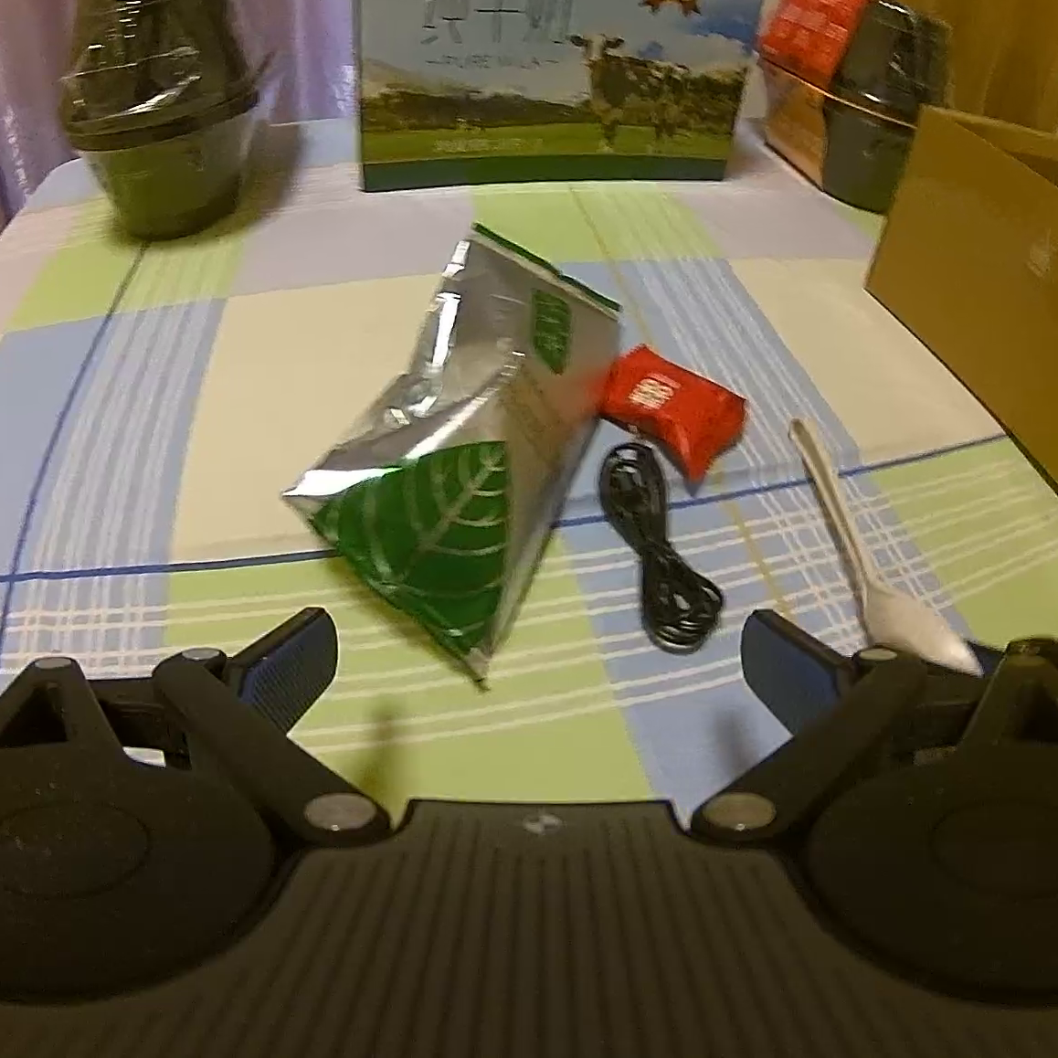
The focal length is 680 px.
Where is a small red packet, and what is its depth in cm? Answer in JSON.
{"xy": [652, 396], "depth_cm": 27.5}
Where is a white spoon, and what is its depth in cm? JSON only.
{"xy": [881, 602], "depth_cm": 21.6}
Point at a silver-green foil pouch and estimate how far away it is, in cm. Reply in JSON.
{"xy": [439, 494], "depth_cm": 20.8}
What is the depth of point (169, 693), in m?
0.079
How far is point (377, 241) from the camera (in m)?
0.381
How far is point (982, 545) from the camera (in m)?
0.256
